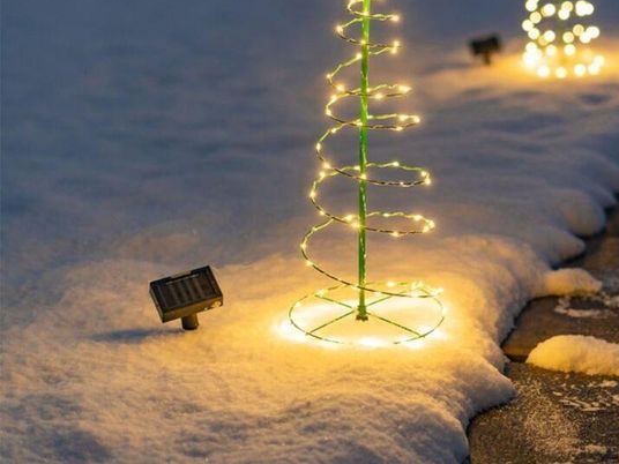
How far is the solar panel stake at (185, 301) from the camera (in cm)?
379.5
